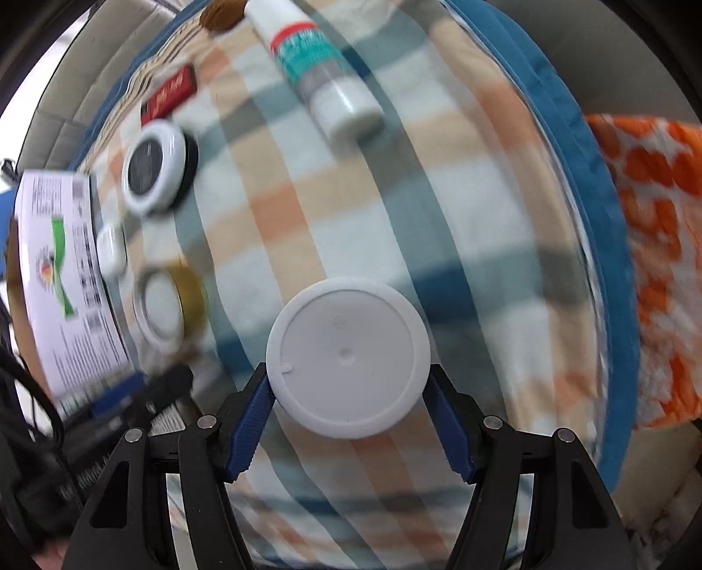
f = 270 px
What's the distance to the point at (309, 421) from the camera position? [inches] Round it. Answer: 4in
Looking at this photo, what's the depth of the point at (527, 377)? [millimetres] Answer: 133mm
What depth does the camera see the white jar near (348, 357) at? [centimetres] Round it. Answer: 10cm
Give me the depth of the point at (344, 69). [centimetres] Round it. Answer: 12cm
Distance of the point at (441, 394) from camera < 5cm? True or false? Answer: false
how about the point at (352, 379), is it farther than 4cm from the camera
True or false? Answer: true
